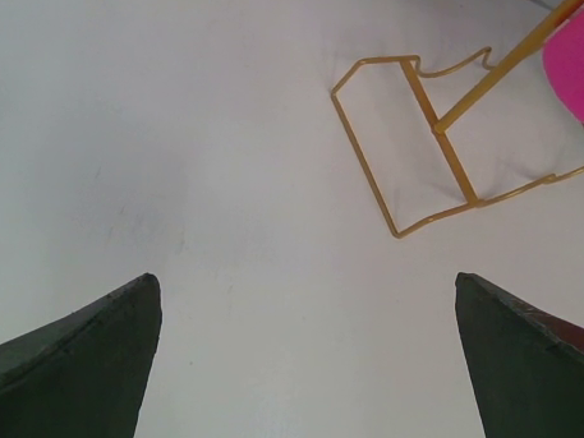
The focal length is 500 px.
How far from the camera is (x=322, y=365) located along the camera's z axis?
14.41 inches

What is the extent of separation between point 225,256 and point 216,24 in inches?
8.45

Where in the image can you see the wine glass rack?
(470, 100)

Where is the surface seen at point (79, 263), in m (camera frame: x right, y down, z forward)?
(-0.140, 0.030, 0.334)

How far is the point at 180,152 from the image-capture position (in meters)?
0.388

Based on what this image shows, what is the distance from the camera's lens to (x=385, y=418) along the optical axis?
1.209 feet

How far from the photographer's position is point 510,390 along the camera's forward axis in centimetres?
10.6

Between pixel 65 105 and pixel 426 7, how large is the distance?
0.406 metres

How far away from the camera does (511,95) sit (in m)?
0.563

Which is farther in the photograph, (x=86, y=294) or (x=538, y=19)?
(x=538, y=19)

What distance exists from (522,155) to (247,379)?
0.384m

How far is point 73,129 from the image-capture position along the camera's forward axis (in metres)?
0.365

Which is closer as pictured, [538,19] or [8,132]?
[8,132]

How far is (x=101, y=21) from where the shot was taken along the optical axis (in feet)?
1.331

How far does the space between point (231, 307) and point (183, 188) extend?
0.317ft

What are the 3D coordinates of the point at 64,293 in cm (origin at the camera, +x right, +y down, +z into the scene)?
(-14.6, 4.8, 32.4)

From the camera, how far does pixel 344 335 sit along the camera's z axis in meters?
0.381

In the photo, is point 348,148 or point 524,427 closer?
point 524,427
